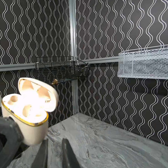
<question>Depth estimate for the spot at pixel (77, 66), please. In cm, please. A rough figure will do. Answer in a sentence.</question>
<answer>The depth is 85 centimetres.</answer>
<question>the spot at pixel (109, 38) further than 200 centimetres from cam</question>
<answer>no</answer>
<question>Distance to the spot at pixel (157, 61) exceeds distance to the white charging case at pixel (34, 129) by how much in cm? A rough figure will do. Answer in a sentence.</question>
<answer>My estimate is 50 centimetres.</answer>
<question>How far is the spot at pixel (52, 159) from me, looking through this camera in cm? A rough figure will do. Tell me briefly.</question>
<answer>44 centimetres.</answer>
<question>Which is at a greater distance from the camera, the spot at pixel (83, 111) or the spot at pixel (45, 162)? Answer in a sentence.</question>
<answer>The spot at pixel (83, 111) is deeper.</answer>
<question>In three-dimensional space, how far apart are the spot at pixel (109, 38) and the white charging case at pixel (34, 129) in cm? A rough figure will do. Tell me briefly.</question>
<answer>roughly 74 centimetres</answer>
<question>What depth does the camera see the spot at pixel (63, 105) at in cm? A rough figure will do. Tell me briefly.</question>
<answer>Looks like 84 centimetres.</answer>
